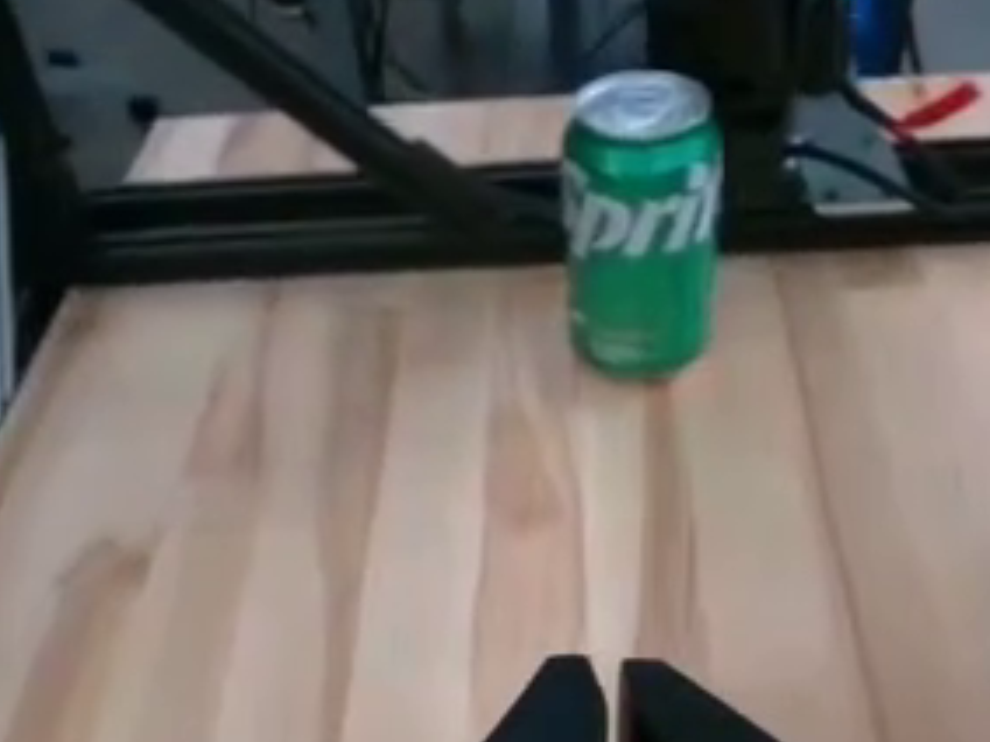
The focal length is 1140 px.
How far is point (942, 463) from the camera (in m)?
0.47
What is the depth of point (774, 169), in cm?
57.6
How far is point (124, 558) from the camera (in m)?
0.47
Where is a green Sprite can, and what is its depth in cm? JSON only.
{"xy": [641, 159], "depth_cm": 44.3}
